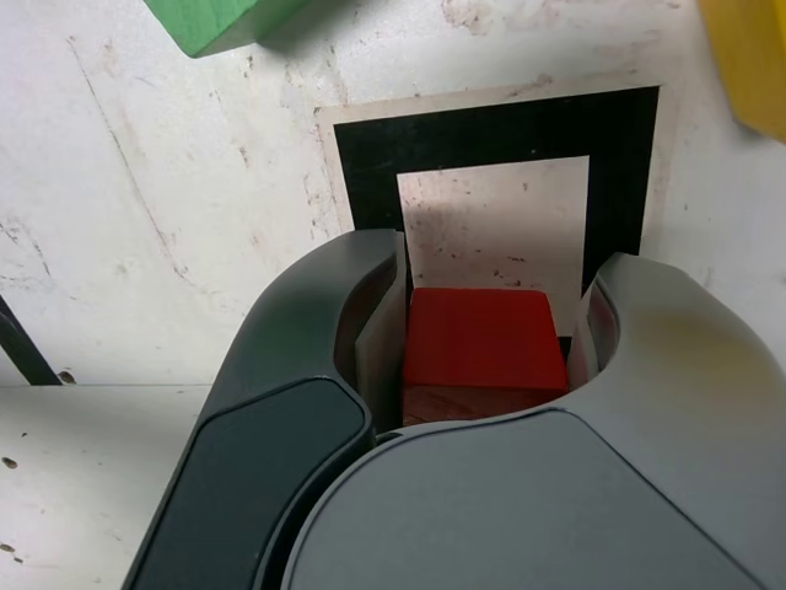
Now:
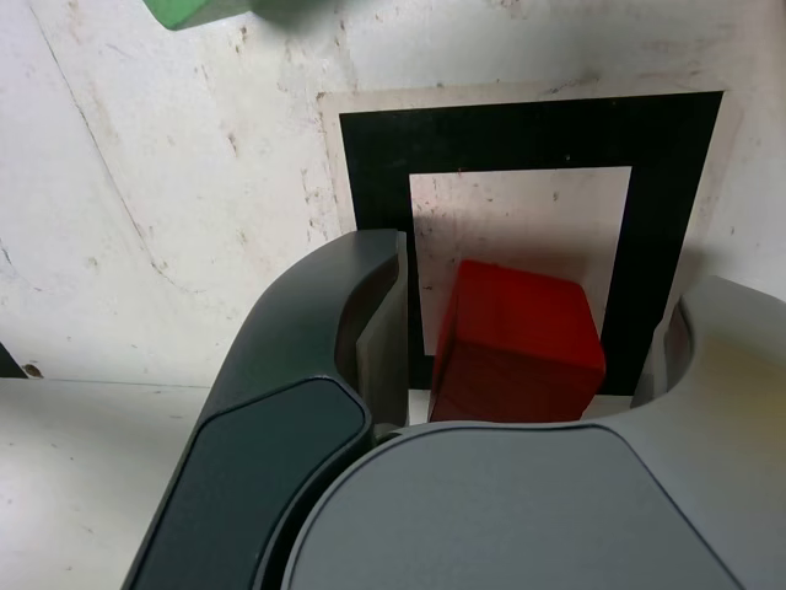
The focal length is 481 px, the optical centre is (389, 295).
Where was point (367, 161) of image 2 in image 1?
[360, 164]
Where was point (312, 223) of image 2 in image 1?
[315, 222]
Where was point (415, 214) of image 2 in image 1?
[404, 209]
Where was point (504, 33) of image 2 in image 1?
[468, 48]
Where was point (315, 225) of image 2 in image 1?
[317, 224]
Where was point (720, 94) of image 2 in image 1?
[657, 88]
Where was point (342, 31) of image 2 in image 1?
[332, 54]
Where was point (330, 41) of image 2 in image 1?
[323, 63]
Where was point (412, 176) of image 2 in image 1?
[399, 175]
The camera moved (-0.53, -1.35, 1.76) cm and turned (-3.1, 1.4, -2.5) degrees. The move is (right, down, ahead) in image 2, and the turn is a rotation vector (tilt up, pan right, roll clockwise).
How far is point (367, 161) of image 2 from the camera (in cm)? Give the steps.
Same point in image 1: (360, 164)
Lens distortion: small
Without the rotation = (360, 164) rotated by (3.1, -1.4, 2.5) degrees = (354, 134)
Disparity in y = 134 − 161 = -27 px
Pixels from centre = 134 − 295 = -161 px
Depth = (focal length × move down − pixels from centre × move ahead) ÷ disparity = (481 × (-1.35) − (-161) × 1.76) ÷ (-27) = (-649.35 − (-283.36)) ÷ (-27) = -365.99 ÷ (-27) = 13.6 cm
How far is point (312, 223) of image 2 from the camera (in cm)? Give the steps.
Same point in image 1: (315, 222)
Lens distortion: small
Without the rotation = (315, 222) rotated by (3.1, -1.4, 2.5) degrees = (306, 191)
Disparity in y = 191 − 223 = -32 px
Pixels from centre = 191 − 295 = -104 px
Depth = (focal length × move down − pixels from centre × move ahead) ÷ disparity = (481 × (-1.35) − (-104) × 1.76) ÷ (-32) = (-649.35 − (-183.04)) ÷ (-32) = -466.31 ÷ (-32) = 14.6 cm
